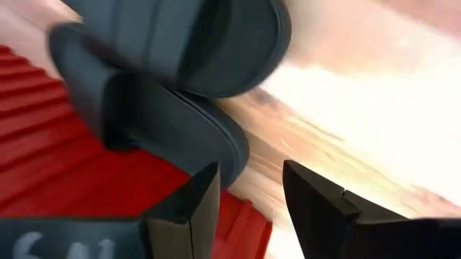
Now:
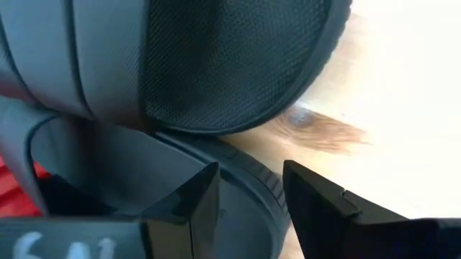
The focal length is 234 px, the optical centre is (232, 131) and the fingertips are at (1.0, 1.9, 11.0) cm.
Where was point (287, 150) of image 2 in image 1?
[253, 116]
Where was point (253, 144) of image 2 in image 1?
[233, 109]
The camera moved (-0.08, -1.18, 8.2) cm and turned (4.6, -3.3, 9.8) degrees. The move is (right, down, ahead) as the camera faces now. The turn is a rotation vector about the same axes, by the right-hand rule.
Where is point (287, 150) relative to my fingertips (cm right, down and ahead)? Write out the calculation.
In image 1: (253, 116)
Lens distortion: small
With the camera's turn undone = (253, 116) rotated by (-4.6, 3.3, -9.8) degrees = (265, 130)
Parallax in x = 265 - 287 = -22 px
Pixels from centre = 265 - 232 = 33 px
Depth = (focal length * move right - pixels from centre * move ahead) / parallax = (234 * (-0.08) - 33 * 8.2) / (-22) = (-18.72 - 270.6) / (-22) = -289.32 / (-22) = 13.2 cm
Right of the camera = (x - centre x) * depth / focal length = (287 - 232) * 13.2 / 234 = 3.1 cm
Down from the camera = (y - centre y) * depth / focal length = (150 - 131) * 13.2 / 234 = 1.1 cm
Offset = (right, down, depth) - fingertips = (3.1, 1.1, 13.2) - (1.0, 1.9, 11.0) = (2.1, -0.8, 2.2) cm
Between the fingers? no
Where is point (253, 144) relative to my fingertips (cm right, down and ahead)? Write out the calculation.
In image 1: (233, 109)
Lens distortion: small, but there's too little parallax to triangulate reliably
Estimated depth ≈ 14.0 cm
Right of the camera = (x - centre x) * depth / focal length = (253 - 232) * 14.0 / 234 = 1.3 cm
Down from the camera = (y - centre y) * depth / focal length = (144 - 131) * 14.0 / 234 = 0.8 cm
Offset = (right, down, depth) - fingertips = (1.3, 0.8, 14.0) - (1.0, 1.9, 11.0) = (0.3, -1.1, 3.0) cm
Between the fingers? no
